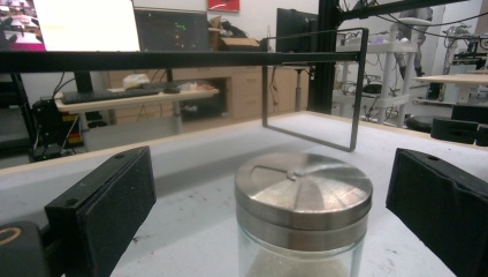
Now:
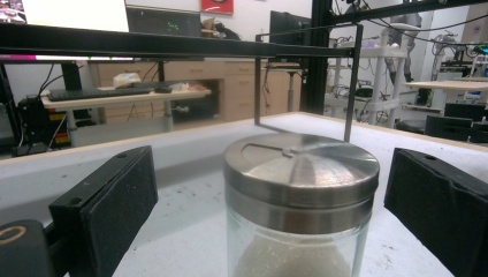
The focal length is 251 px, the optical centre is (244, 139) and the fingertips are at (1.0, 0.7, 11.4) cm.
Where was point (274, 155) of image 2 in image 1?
[279, 178]
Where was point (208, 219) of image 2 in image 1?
[220, 224]
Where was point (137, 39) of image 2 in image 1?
[145, 57]
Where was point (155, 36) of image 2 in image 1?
[163, 53]
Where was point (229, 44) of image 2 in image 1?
[236, 56]
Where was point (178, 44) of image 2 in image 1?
[186, 59]
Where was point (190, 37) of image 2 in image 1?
[199, 52]
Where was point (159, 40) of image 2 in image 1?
[166, 57]
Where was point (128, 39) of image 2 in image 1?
[136, 57]
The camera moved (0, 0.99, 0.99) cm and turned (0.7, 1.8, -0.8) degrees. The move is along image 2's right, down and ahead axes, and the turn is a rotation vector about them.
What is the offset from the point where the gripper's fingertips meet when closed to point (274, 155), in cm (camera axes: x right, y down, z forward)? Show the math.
Same point in image 1: (279, 178)
Lens distortion: small
Without the rotation = (279, 178) rotated by (-0.7, -1.8, 0.8) degrees = (270, 181)
Shift in y = 181 − 155 = 26 px
Pixels from centre = 181 − 139 = 42 px
Depth = (focal length × move down − pixels from centre × move ahead) / shift = (251 × 0.99 − 42 × 0.99) / 26 = (248.49 − 41.58) / 26 = 206.91 / 26 = 8.0 cm
Right of the camera = (x − centre x) × depth / focal length = (274 − 244) × 8.0 / 251 = 1.0 cm
Down from the camera = (y − centre y) × depth / focal length = (155 − 139) × 8.0 / 251 = 0.5 cm
From the fingertips = (right, down, depth) − fingertips = (1.0, 0.5, 8.0) − (1.0, 0.7, 11.4) = (0.0, -0.2, -3.4) cm
Would closing now pinch that exact spot? maybe
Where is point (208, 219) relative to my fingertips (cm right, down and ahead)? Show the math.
Same point in image 1: (220, 224)
Lens distortion: small
Without the rotation = (220, 224) rotated by (-0.7, -1.8, 0.8) degrees = (211, 227)
Shift in y = 227 − 219 = 8 px, too small to triangulate
Depth ≈ 21.7 cm
Right of the camera = (x − centre x) × depth / focal length = (208 − 244) × 21.7 / 251 = -3.1 cm
Down from the camera = (y − centre y) × depth / focal length = (219 − 139) × 21.7 / 251 = 6.9 cm
From the fingertips = (right, down, depth) − fingertips = (-3.1, 6.9, 21.7) − (1.0, 0.7, 11.4) = (-4.1, 6.2, 10.3) cm
Would closing now pinch that exact spot? no
